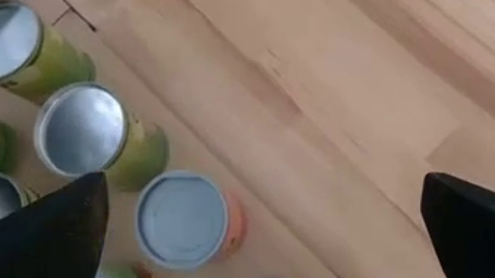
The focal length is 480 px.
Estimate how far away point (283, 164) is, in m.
0.44
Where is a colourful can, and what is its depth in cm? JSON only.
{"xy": [191, 221], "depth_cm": 31.6}
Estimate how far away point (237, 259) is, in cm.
38.2
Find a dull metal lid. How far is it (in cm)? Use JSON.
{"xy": [2, 34], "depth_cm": 36.9}
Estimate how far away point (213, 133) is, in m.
0.46
